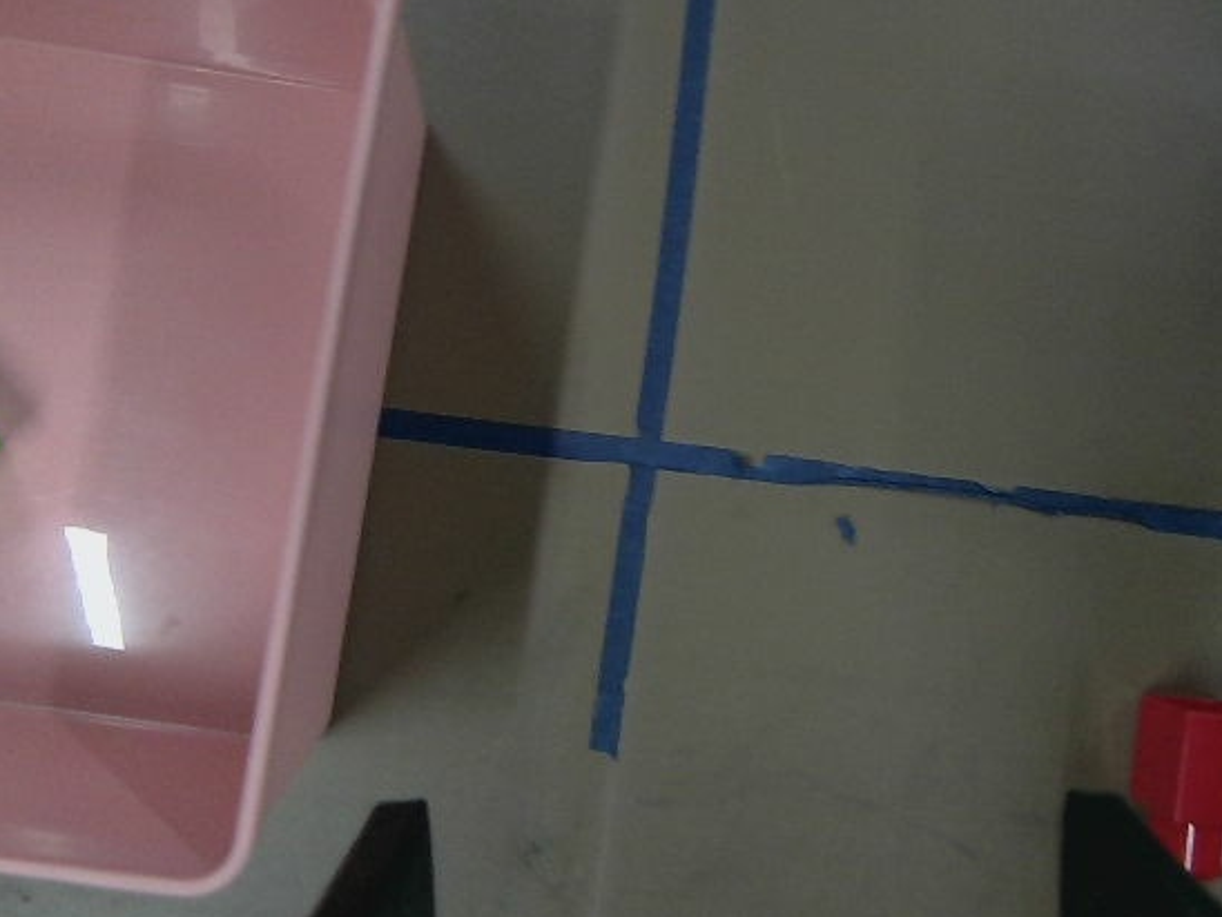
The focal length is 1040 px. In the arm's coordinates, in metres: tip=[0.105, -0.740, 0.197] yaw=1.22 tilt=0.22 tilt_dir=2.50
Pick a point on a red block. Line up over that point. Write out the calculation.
Red block: at (1203, 775)
Going straight down, the gripper lands at: (666, 672)
Gap right in the picture ≈ 0.173 m
Gap up in the picture ≈ -0.035 m
Picture right, in the arm's axes = (cos(yaw), sin(yaw)) = (cos(1.22), sin(1.22)) = (0.344, 0.939)
Picture up, in the arm's axes = (-sin(yaw), cos(yaw)) = (-0.939, 0.344)
Move = gap right * picture right + gap up * picture up = 0.173 * (0.344, 0.939) + (-0.035) * (-0.939, 0.344) = (0.092, 0.150) m
New position = tip + move = (0.105, -0.740) + (0.092, 0.150) = (0.197, -0.590) m
Length of the move = sqrt(0.092^2 + 0.150^2) = 0.176 m
Lined up already (within 0.02 m)? 0.176 >= 0.02, so no
